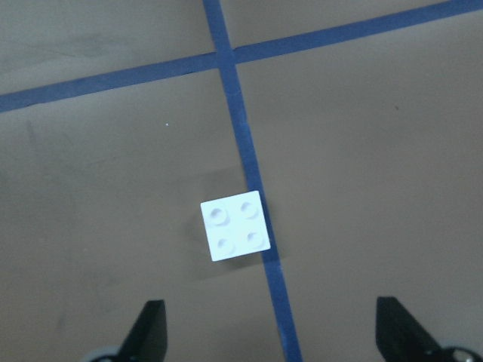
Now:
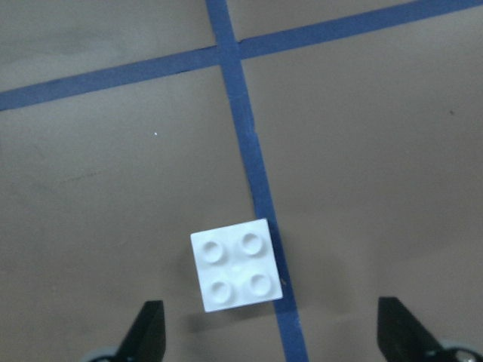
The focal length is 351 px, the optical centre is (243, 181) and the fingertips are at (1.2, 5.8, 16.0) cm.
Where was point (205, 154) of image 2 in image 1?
[207, 140]
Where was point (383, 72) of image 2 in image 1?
[347, 75]
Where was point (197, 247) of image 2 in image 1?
[205, 213]
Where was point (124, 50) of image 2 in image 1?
[138, 54]
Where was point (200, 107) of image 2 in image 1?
[202, 103]
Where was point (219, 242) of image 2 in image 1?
[223, 209]
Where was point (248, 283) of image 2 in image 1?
[245, 239]
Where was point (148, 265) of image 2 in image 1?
[161, 230]
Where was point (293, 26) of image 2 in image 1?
[278, 37]
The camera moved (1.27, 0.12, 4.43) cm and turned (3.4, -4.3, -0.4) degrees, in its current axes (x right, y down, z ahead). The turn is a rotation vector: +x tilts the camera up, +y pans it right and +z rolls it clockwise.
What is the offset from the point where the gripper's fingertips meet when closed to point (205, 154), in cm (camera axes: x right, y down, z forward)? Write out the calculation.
In image 1: (207, 140)
Lens distortion: small
With the camera's turn undone = (207, 140) rotated by (-3.4, 4.3, 0.4) degrees = (234, 161)
Disparity in x = 234 − 205 = 29 px
Pixels from centre = 234 − 243 = -9 px
Depth = (focal length × move right − pixels from centre × move ahead) ÷ disparity = (351 × 1.27 − (-9) × 4.43) ÷ 29 = (445.77 − (-39.87)) ÷ 29 = 485.64 ÷ 29 = 16.7 cm
Right of the camera = (x − centre x) × depth ÷ focal length = (205 − 243) × 16.7 ÷ 351 = -1.8 cm
Down from the camera = (y − centre y) × depth ÷ focal length = (154 − 181) × 16.7 ÷ 351 = -1.3 cm
Offset = (right, down, depth) − fingertips = (-1.8, -1.3, 16.7) − (1.2, 5.8, 16.0) = (-3.0, -7.1, 0.7) cm
Between the fingers? no
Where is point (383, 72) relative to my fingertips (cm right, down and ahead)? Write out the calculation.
In image 1: (347, 75)
Lens distortion: small
With the camera's turn undone = (347, 75) rotated by (-3.4, 4.3, 0.4) degrees = (375, 96)
Disparity in y = 96 − 72 = 24 px
Pixels from centre = 96 − 181 = -85 px
Depth = (focal length × move down − pixels from centre × move ahead) ÷ disparity = (351 × 0.12 − (-85) × 4.43) ÷ 24 = (42.12 − (-376.55)) ÷ 24 = 418.67 ÷ 24 = 17.4 cm
Right of the camera = (x − centre x) × depth ÷ focal length = (383 − 243) × 17.4 ÷ 351 = 6.9 cm
Down from the camera = (y − centre y) × depth ÷ focal length = (72 − 181) × 17.4 ÷ 351 = -5.4 cm
Offset = (right, down, depth) − fingertips = (6.9, -5.4, 17.4) − (1.2, 5.8, 16.0) = (5.7, -11.2, 1.4) cm
Between the fingers? no
